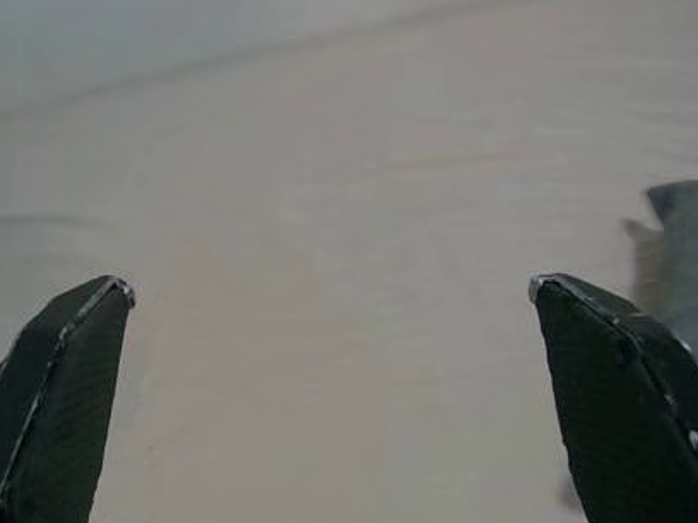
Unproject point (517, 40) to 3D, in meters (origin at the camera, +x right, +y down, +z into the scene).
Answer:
(0.212, -0.282, 0.894)

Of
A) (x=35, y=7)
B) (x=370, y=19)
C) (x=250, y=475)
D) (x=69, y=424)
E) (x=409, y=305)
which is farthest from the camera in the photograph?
(x=370, y=19)

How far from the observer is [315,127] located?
775mm

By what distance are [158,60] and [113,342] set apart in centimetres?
85.3

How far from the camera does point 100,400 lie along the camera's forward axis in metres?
0.096

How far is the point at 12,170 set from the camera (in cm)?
76.9

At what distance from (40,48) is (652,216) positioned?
0.710 metres

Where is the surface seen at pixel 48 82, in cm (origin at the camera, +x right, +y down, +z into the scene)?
(-38.6, -23.0, 85.6)

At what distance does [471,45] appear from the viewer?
35.00 inches

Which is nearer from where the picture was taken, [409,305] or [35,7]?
[409,305]

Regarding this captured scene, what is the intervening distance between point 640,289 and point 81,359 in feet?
1.763

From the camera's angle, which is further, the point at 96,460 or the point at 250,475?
the point at 250,475

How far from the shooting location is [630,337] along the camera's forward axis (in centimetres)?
8.9

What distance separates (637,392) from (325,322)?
47.7 centimetres

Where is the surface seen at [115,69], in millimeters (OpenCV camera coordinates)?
(-304, -250, 872)

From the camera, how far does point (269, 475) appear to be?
46.1 cm

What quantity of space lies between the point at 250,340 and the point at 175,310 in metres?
0.078

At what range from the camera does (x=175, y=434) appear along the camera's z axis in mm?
490

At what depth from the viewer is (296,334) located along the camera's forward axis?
551 mm

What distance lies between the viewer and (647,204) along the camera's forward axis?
2.104 ft

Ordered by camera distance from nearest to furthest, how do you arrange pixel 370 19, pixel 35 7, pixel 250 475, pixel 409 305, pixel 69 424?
pixel 69 424 < pixel 250 475 < pixel 409 305 < pixel 35 7 < pixel 370 19

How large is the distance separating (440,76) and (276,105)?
20.0 cm

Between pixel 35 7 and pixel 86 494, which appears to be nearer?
pixel 86 494
